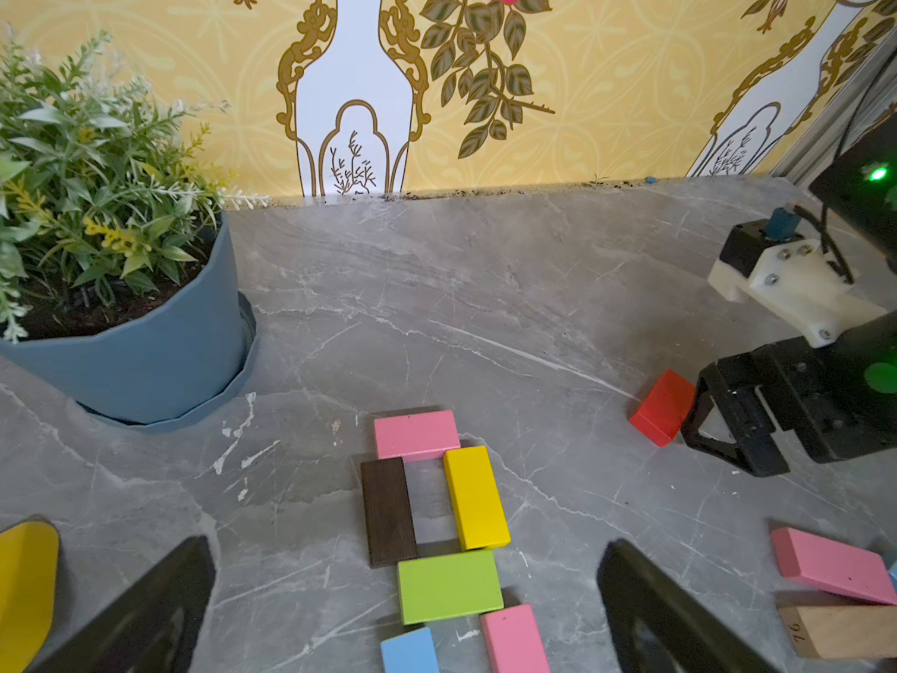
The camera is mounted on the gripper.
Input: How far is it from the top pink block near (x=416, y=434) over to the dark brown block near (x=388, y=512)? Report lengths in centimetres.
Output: 5
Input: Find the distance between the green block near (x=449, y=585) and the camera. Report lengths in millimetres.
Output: 235
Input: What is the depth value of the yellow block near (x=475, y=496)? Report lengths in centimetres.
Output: 27
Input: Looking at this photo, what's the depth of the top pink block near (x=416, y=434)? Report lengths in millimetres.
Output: 287
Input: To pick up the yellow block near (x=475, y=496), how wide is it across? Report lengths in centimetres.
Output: 3
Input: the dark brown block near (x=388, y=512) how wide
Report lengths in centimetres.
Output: 3
